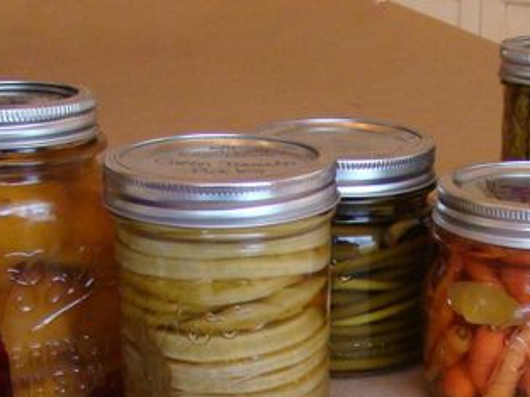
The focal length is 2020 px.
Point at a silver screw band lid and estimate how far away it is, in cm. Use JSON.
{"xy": [218, 180], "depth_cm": 76.9}
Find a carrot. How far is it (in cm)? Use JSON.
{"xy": [510, 367], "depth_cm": 83.9}
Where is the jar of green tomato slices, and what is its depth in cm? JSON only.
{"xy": [225, 294], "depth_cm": 77.8}
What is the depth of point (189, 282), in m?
0.777
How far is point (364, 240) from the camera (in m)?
0.885
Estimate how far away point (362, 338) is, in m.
0.908
